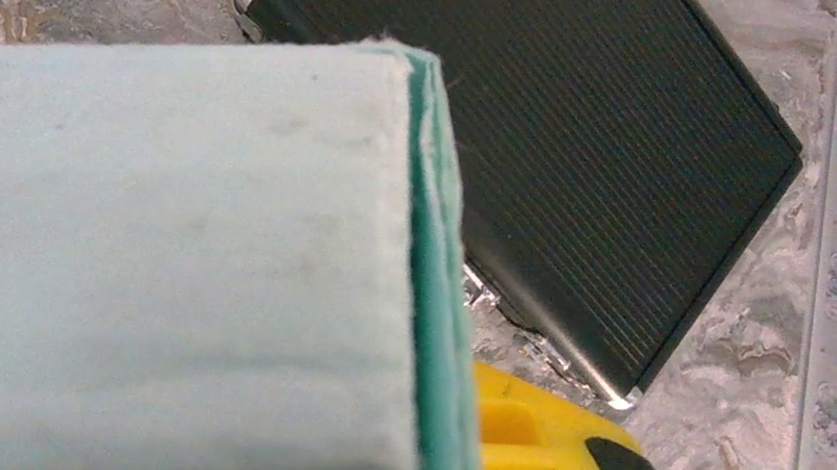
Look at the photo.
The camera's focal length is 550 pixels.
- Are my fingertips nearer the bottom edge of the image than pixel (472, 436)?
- No.
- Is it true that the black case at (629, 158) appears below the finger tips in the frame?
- No.
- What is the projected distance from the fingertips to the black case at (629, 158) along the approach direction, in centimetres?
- The black case at (629, 158) is 20.0 cm ahead.
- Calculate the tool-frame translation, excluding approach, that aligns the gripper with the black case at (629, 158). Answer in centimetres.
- Move 13.0 cm to the right and 4.9 cm down.
